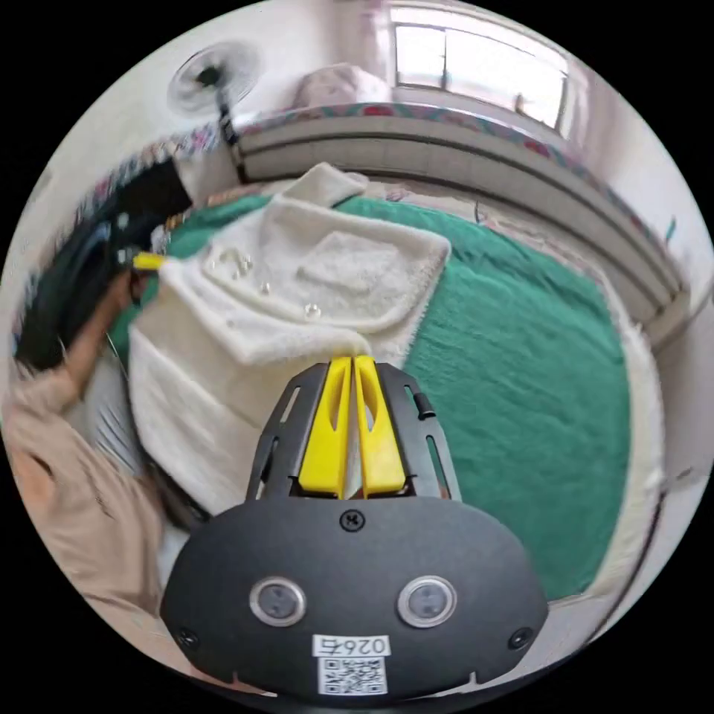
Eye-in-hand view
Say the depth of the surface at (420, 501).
I'd say 4.8 centimeters.
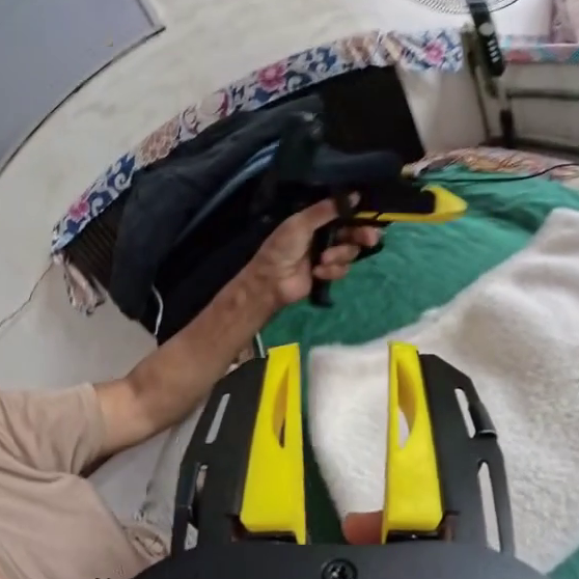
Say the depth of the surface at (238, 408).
I'd say 8.7 centimeters.
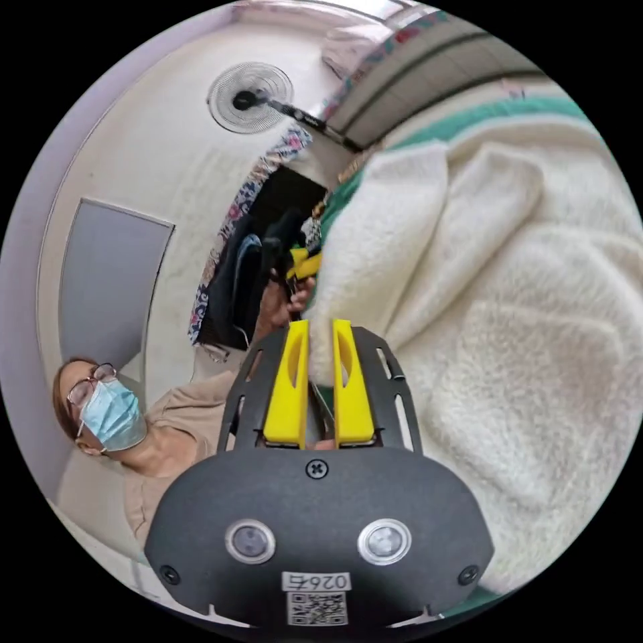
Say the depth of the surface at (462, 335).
I'd say 15.8 centimeters.
